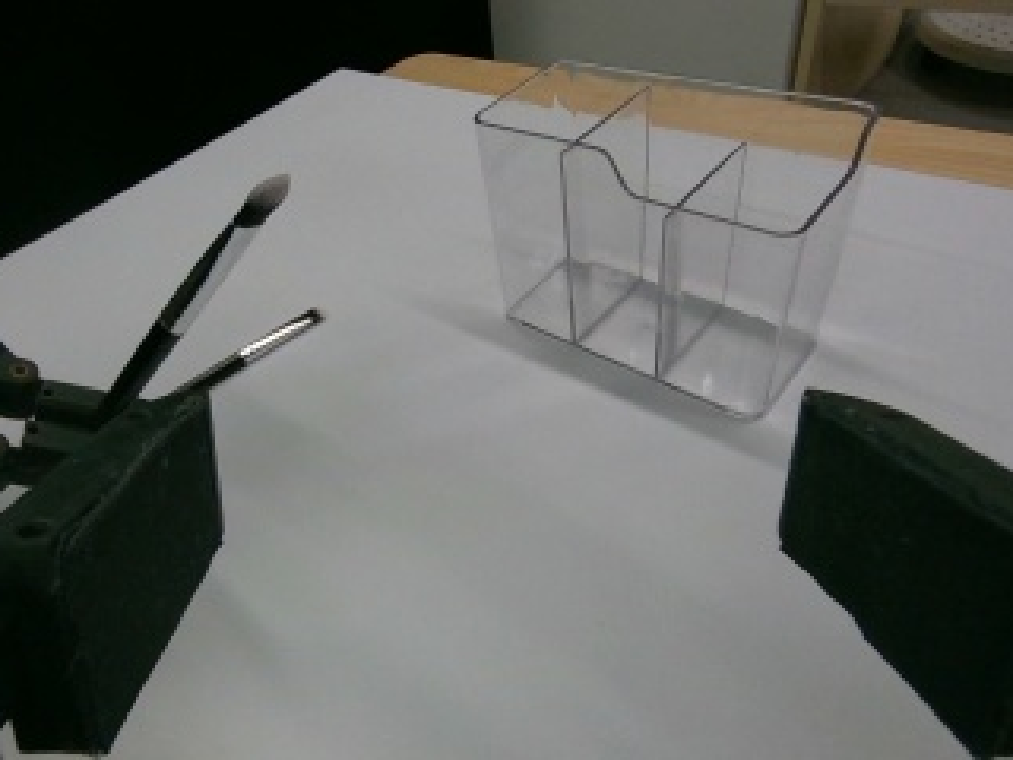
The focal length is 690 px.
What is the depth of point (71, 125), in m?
1.191
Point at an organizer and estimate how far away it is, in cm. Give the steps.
Location: (669, 182)
Edges: (611, 360), (685, 82)
Size in the image = sqrt((685 - 611)^2 + (360 - 82)^2) = 288 px
Physical size: about 11.2 cm
Depth = focal length * physical size / size in the image = 690 * 11.2 / 288 = 26.8 cm
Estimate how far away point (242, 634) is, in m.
0.241
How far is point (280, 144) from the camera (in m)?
0.528
